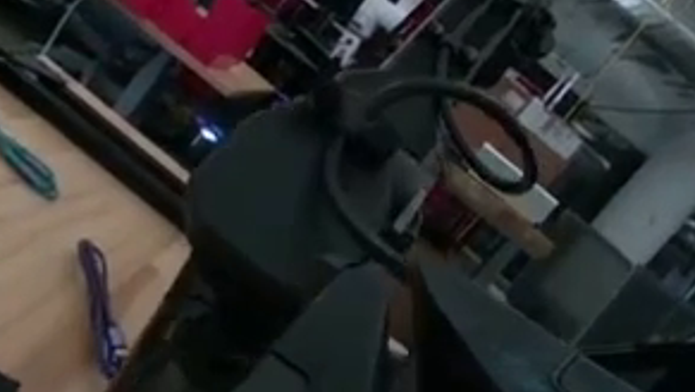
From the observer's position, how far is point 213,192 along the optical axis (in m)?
0.254

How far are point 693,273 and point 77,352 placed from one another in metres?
4.737

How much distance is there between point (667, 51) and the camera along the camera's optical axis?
459.2cm

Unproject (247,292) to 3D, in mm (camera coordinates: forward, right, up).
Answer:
(246, -32, -30)

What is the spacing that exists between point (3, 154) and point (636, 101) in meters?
4.542

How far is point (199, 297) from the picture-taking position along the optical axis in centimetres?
26.5

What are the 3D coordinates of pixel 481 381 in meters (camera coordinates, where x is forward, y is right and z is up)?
(0.076, 0.013, -0.018)

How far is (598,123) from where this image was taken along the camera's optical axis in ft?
15.359

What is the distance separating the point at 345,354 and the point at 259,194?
18.6 centimetres

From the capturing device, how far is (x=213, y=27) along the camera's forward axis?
2175mm

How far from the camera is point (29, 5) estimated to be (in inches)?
153.31

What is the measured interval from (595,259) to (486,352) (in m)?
2.972

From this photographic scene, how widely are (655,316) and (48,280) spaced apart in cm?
222.0

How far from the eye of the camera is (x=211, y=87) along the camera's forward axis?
6.939 feet

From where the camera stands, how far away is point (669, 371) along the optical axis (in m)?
0.760

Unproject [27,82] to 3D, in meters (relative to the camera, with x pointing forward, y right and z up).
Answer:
(0.769, -0.323, 0.115)

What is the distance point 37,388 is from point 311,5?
12.602ft

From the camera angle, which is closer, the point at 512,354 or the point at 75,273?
the point at 512,354

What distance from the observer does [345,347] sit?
0.253 feet
